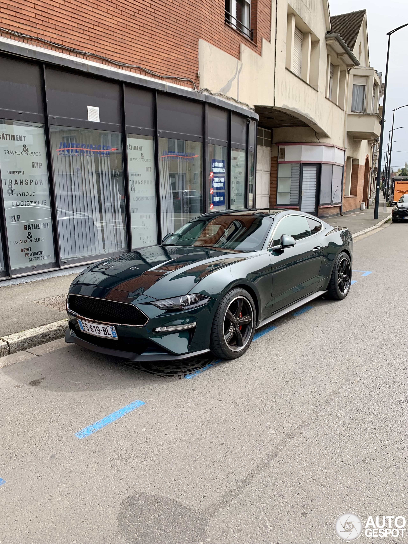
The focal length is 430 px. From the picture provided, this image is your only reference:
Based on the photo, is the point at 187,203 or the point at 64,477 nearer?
the point at 64,477

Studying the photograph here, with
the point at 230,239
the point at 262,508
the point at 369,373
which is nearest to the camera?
the point at 262,508

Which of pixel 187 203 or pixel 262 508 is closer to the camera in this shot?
pixel 262 508

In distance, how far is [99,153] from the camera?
881 cm

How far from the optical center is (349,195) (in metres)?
28.4

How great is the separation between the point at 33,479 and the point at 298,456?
1.68m

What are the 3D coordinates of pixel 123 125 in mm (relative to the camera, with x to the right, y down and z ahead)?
(-1696, -3099, 9062)

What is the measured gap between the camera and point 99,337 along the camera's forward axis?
4148mm

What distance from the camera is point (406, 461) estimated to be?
274cm

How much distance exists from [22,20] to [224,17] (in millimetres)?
6498

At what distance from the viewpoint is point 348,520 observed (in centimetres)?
227

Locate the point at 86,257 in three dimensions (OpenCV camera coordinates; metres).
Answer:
(-2.39, -0.29, 8.74)

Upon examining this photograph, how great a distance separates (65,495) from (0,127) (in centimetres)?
632

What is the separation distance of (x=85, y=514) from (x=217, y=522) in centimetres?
72

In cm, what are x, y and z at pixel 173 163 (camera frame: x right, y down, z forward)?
(-75, -271, 1074)

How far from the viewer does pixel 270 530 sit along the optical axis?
7.22ft

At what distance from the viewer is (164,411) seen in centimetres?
344

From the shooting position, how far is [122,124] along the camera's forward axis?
29.8 ft

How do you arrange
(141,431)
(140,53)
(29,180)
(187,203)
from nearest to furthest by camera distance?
(141,431), (29,180), (140,53), (187,203)

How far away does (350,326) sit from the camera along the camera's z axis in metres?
5.48

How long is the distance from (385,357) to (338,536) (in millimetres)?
2616

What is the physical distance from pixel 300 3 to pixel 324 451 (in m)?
18.5

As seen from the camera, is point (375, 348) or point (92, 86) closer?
point (375, 348)
